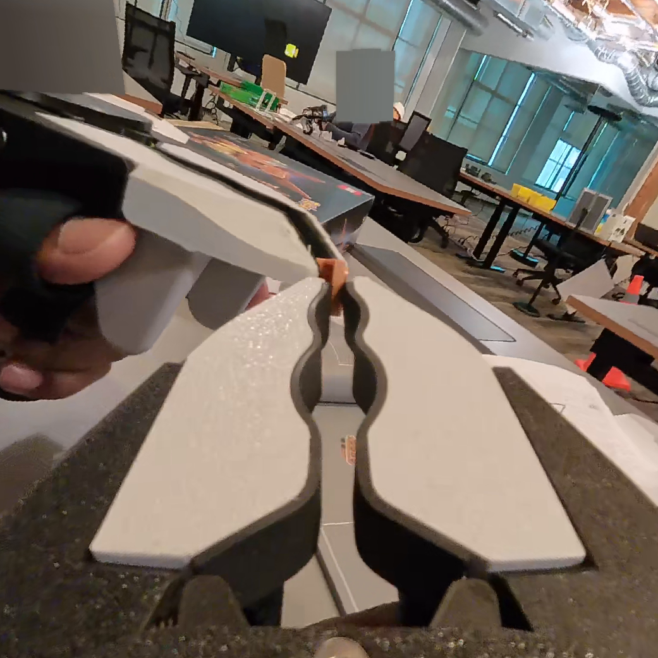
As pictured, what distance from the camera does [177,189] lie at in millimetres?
135

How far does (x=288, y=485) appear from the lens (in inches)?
2.88

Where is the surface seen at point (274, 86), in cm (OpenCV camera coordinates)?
(-38.2, -169.4, 351.3)

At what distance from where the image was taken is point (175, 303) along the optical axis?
152 mm

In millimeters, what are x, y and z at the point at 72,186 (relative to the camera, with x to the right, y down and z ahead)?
(-71, -40, 142)

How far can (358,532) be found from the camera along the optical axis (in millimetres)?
78

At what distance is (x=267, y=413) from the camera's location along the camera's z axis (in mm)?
86

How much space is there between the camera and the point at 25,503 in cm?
7.1

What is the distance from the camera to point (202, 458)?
3.04 inches

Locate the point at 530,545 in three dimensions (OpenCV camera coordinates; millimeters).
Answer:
(26, 28, 66)

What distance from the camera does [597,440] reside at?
1.410ft

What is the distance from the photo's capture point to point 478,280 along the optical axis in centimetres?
457.6
